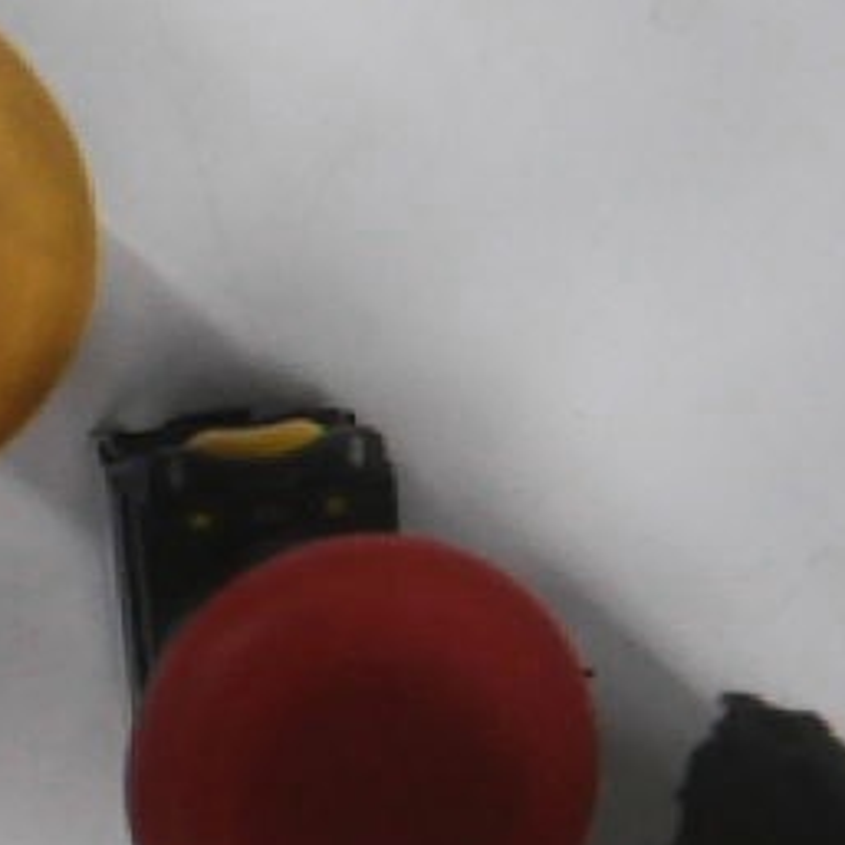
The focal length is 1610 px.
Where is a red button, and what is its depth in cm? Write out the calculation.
Pixel: (363, 734)
Edge pixels: (129, 769), (596, 769)
Size in the image = 596 - 129 = 467 px
True size ≈ 3.8 cm
Depth = focal length · true size / size in the image = 1610 · 3.8 / 467 = 13.1 cm
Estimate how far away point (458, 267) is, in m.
0.201
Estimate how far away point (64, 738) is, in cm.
20.2
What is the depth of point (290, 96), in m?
0.193
